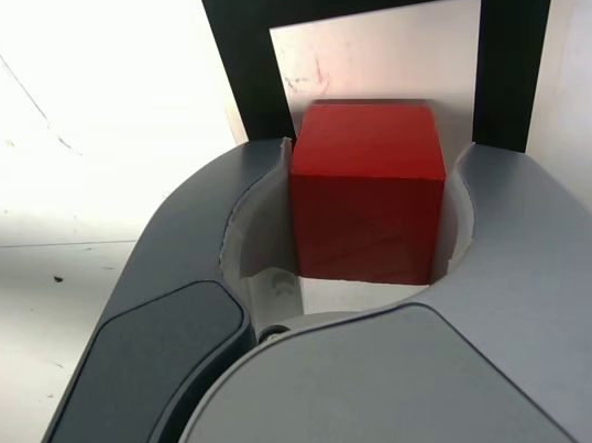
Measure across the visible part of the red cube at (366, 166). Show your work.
Actual size ~ 5.5 cm
Edge pixels: (366, 103), (366, 280)
Apparent size = 280 - 103 = 177 px
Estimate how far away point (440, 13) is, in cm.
12.3
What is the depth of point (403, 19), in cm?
12.5
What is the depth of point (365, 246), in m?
0.116
